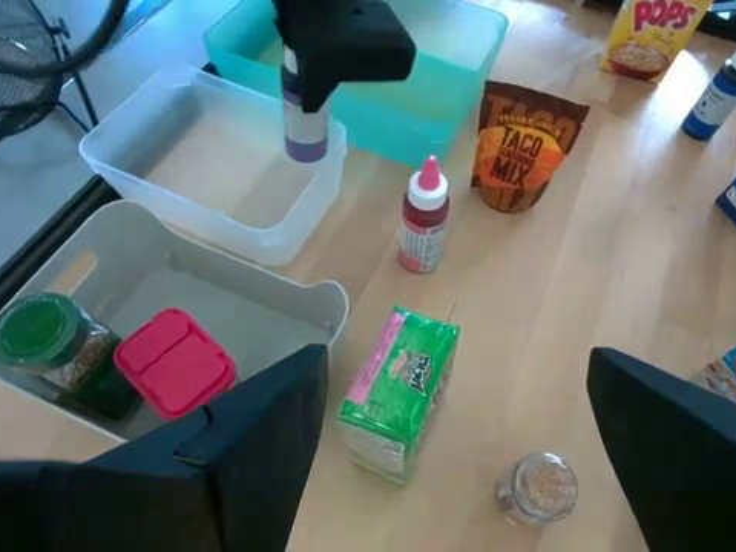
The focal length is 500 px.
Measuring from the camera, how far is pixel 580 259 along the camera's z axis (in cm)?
42.8

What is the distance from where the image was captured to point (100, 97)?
1.769m

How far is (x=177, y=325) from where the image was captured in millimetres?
311

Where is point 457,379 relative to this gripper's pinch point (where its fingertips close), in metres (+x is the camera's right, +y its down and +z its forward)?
(0.050, 0.059, 0.269)

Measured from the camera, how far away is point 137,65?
6.095 ft

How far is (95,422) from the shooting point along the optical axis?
0.345 meters

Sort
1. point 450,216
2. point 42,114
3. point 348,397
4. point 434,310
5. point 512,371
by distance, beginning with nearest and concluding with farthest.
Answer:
1. point 348,397
2. point 512,371
3. point 434,310
4. point 450,216
5. point 42,114

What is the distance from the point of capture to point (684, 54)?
1.878 ft

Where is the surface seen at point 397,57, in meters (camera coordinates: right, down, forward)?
(0.016, -0.117, 0.265)

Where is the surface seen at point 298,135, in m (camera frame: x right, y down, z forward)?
(-0.053, -0.108, 0.390)

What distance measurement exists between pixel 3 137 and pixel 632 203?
6.091 ft

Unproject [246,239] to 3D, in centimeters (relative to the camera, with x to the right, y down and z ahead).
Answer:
(-9.6, -2.9, 40.6)

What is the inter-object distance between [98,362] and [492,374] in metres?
0.267

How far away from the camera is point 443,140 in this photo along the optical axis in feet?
1.449

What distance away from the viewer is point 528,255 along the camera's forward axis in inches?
17.01

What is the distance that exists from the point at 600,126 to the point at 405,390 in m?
0.414

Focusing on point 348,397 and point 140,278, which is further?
point 140,278

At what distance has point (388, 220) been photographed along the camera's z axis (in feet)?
1.489

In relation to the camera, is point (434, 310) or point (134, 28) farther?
point (134, 28)

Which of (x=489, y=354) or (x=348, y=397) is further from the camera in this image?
(x=489, y=354)

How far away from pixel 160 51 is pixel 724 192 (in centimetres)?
197.7

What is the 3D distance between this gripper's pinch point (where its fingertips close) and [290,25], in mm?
235

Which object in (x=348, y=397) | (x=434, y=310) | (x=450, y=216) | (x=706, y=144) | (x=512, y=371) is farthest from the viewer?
(x=706, y=144)

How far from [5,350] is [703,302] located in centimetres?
49.7

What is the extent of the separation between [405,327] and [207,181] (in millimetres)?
294

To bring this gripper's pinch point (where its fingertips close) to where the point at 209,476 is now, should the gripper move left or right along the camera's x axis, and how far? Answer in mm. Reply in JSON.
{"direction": "left", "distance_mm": 38}

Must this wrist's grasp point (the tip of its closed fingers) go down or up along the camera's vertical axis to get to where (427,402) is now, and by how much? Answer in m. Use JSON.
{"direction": "down", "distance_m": 0.043}
